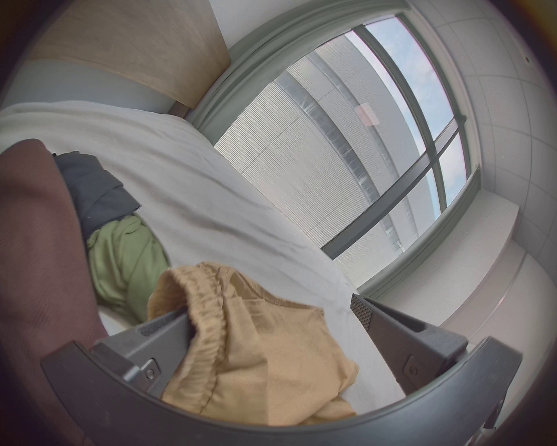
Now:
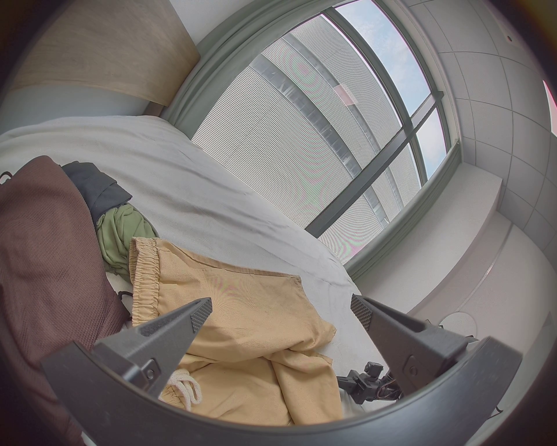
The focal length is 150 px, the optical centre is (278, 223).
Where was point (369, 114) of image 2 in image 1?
[391, 137]
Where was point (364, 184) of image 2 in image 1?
[382, 211]
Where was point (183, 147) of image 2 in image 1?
[206, 152]
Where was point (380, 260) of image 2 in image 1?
[392, 287]
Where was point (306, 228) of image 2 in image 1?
[322, 249]
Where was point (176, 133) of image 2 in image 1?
[199, 137]
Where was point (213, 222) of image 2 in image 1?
[235, 242]
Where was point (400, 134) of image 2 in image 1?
[423, 158]
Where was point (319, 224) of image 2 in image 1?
[332, 248]
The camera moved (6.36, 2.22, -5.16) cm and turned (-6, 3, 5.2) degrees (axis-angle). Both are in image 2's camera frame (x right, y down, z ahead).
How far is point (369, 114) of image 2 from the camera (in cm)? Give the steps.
Same point in image 1: (391, 137)
Lens distortion: too large to triangulate
Depth by eye ≈ 108.6 cm
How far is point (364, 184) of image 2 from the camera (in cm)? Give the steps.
Same point in image 1: (382, 211)
Lens distortion: too large to triangulate
Depth by eye ≈ 130.8 cm
